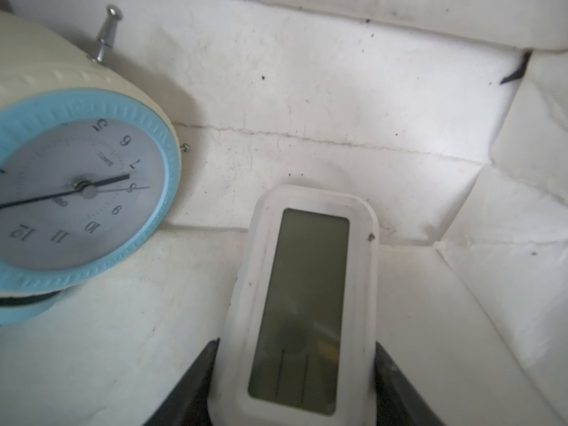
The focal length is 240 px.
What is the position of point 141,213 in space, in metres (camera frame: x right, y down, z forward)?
(-0.067, 0.000, 0.115)

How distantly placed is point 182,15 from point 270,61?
40mm

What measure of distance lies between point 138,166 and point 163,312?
0.206 ft

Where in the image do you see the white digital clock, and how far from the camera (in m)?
[308,295], 0.086 m

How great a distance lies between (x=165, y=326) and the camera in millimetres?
110

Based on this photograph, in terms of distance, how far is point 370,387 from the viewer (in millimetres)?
75

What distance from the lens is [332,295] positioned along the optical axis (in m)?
0.086

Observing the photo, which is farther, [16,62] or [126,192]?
[126,192]

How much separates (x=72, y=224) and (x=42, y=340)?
0.049 metres

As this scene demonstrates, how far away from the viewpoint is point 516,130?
0.117m

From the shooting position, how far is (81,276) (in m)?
0.100

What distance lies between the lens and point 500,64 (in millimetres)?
114

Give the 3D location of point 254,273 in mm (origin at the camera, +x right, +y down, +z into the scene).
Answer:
(-11, 21, 89)

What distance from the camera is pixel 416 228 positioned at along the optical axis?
5.71 inches

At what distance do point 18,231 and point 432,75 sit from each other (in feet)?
0.583

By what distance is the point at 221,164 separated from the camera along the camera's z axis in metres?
0.138

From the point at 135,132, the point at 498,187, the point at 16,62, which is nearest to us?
the point at 16,62

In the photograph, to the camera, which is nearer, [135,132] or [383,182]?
[135,132]
